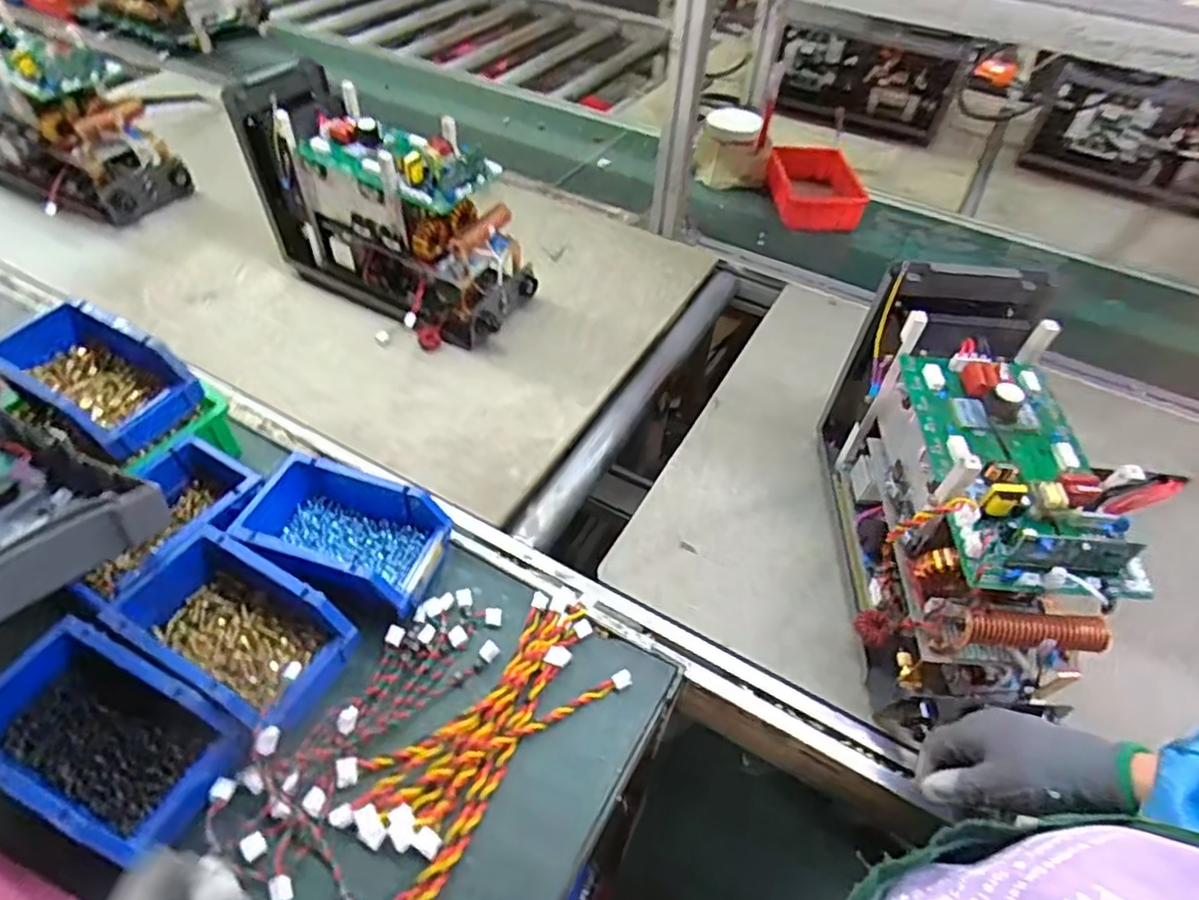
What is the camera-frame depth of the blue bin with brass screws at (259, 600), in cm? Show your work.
Edge pixels: (149, 572), (326, 692)
Real size across the line of sight ≈ 17.3 cm
Apparent size = √((326 - 149)² + (692 - 572)²) = 214 px
Focal length ≈ 650 px
Distance from the camera = focal length · real size / apparent size = 650 · 17.3 / 214 = 52.5 cm
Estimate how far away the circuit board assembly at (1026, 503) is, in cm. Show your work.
Edge pixels: (915, 262), (915, 747)
Real size across the line of sight ≈ 43.0 cm
Apparent size = 747 - 262 = 485 px
Distance from the camera = focal length · real size / apparent size = 650 · 43.0 / 485 = 57.6 cm
